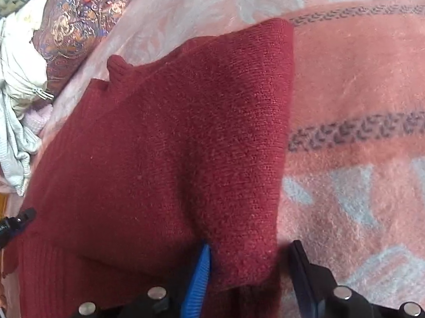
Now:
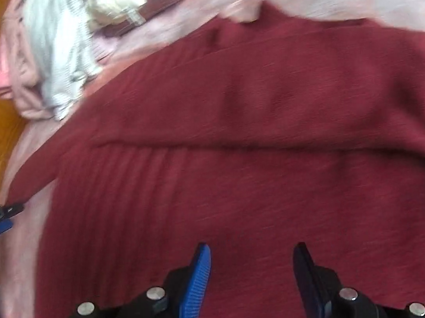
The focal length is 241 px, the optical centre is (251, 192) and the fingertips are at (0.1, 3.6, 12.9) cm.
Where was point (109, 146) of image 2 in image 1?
[37, 237]
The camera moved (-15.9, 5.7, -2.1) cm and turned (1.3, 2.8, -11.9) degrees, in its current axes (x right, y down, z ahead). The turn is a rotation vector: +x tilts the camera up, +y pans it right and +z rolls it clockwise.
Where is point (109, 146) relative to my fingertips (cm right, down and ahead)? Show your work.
In image 1: (37, 237)
Lens distortion: too large to triangulate
Estimated depth: about 24.1 cm
Right of the camera: about -16.4 cm
Down from the camera: about -5.3 cm
From the fingertips = (right, down, depth) - fingertips = (-16.4, -5.3, 24.1) - (0.1, 3.6, 12.9) = (-16.5, -8.9, 11.2) cm
Between the fingers? no
